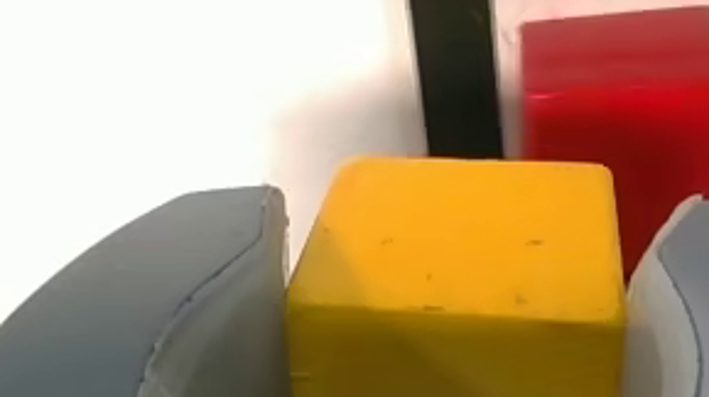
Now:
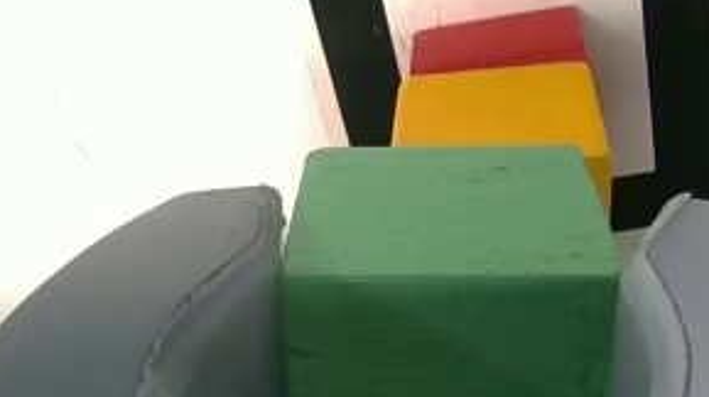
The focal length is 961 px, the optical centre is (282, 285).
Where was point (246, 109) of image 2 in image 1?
[310, 100]
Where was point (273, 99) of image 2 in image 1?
[344, 90]
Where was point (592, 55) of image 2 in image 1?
out of view
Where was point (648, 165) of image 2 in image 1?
out of view
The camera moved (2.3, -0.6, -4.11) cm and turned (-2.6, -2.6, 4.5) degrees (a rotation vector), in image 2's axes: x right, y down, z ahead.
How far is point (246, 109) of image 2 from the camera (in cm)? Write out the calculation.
Same point in image 1: (310, 100)
Lens distortion: small
With the camera's turn undone = (310, 100) rotated by (2.6, 2.6, -4.5) degrees = (338, 51)
Parallax in x = 338 - 246 = 92 px
Pixels from centre = 338 - 282 = 56 px
Depth = (focal length * move right - pixels from centre * move ahead) / parallax = (961 * 2.3 - 56 * (-4.11)) / 92 = (2210.3 - (-230.16)) / 92 = 2440.46 / 92 = 26.5 cm
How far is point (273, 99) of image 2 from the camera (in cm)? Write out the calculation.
Same point in image 1: (344, 90)
Lens distortion: small
With the camera's turn undone = (344, 90) rotated by (2.6, 2.6, -4.5) degrees = (371, 37)
Parallax in x = 371 - 273 = 98 px
Pixels from centre = 371 - 282 = 89 px
Depth = (focal length * move right - pixels from centre * move ahead) / parallax = (961 * 2.3 - 89 * (-4.11)) / 98 = (2210.3 - (-365.79)) / 98 = 2576.09 / 98 = 26.3 cm
